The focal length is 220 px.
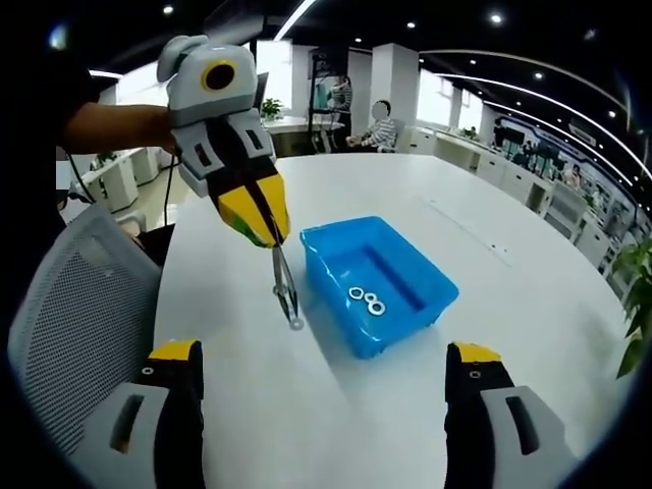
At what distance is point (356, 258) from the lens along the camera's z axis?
30.9 cm

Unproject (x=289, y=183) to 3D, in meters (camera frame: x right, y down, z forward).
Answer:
(-0.098, -0.169, 0.536)

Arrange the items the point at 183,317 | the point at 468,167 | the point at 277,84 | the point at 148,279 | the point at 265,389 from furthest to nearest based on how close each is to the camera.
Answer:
the point at 277,84 > the point at 468,167 > the point at 148,279 > the point at 183,317 > the point at 265,389

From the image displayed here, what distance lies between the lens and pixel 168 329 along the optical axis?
190mm

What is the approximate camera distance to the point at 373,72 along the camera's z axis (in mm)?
3145

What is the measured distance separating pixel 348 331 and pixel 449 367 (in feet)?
0.401

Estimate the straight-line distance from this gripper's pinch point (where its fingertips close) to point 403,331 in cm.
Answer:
7.1

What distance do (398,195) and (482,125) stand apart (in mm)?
6594

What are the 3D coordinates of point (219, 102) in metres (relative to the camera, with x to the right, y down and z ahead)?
(-0.088, -0.119, 0.129)

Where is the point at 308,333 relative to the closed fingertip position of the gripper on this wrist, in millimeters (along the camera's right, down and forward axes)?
(-24, 27, 87)

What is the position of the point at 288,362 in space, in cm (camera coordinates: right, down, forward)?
(-3.7, 10.9, 18.5)

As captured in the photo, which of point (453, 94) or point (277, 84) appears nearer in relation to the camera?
point (277, 84)

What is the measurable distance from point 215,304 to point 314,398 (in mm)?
160

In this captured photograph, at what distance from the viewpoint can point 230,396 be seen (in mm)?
147

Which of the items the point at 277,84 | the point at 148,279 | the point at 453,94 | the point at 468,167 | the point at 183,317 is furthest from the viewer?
the point at 453,94

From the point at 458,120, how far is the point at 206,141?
6461 mm

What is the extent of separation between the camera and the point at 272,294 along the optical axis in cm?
25.1

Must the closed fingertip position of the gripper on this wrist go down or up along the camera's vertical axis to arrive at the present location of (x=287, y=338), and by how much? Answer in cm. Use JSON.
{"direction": "down", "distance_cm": 3.1}

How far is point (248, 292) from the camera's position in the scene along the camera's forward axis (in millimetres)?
251

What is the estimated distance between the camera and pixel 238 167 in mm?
146

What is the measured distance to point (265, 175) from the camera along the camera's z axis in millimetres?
148

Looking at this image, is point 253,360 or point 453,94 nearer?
point 253,360

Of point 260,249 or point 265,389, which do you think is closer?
point 265,389

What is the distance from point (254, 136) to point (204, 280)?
204mm

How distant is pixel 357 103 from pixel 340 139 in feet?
7.487

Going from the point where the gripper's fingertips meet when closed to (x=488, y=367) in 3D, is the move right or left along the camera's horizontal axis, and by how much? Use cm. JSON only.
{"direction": "right", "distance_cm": 6.7}

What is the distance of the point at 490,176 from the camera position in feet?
6.112
